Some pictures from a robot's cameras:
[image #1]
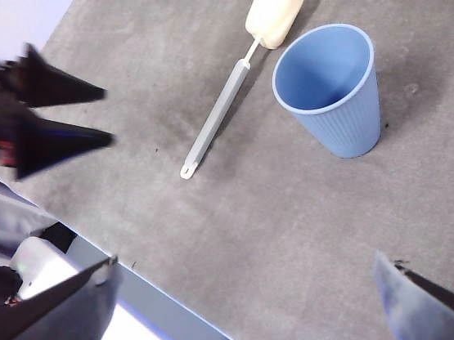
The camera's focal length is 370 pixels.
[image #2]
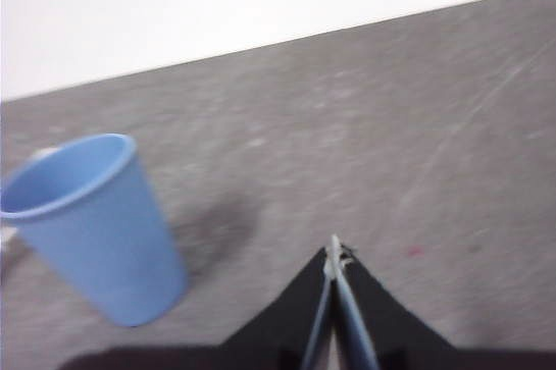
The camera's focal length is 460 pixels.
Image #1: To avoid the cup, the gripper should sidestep left.
